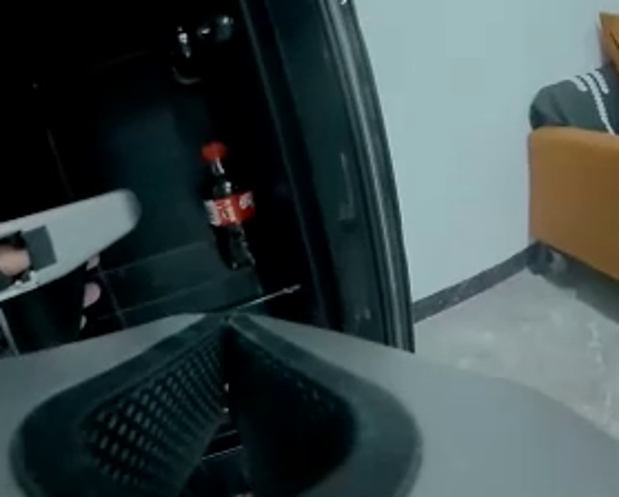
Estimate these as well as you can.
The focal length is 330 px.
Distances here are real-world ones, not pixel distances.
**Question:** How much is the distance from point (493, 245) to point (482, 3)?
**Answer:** 76.8 centimetres

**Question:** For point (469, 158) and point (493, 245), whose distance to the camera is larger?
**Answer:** point (493, 245)

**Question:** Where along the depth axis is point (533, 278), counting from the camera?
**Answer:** 119.0 centimetres

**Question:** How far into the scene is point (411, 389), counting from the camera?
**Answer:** 8.0 centimetres

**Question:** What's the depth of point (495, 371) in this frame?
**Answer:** 95.6 centimetres

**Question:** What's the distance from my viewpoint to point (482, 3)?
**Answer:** 77.4 centimetres

